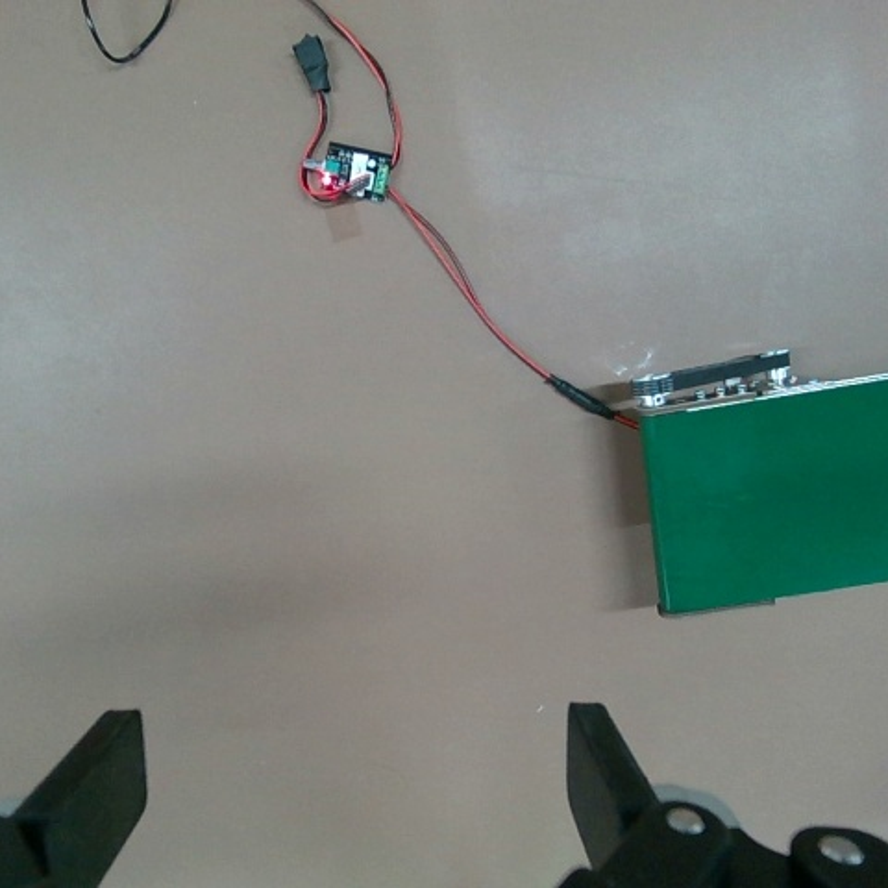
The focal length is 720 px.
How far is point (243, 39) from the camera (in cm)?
52.8
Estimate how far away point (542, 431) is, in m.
0.574
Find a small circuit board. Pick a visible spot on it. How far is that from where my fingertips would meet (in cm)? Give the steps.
Where the fingertips would meet: at (360, 722), depth ≈ 16.4 cm
Small circuit board: at (348, 165), depth ≈ 53.1 cm
Ahead = object depth - fingertip depth = 53.1 - 16.4 = 36.7 cm
Right of the fingertips ≈ -3.2 cm
Down from the fingertips ≈ -27.5 cm
Distance = √(ahead² + right² + down²) = √(36.7² + (-3.2)² + (-27.5)²) = 46.0 cm
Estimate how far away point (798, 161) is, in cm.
53.0
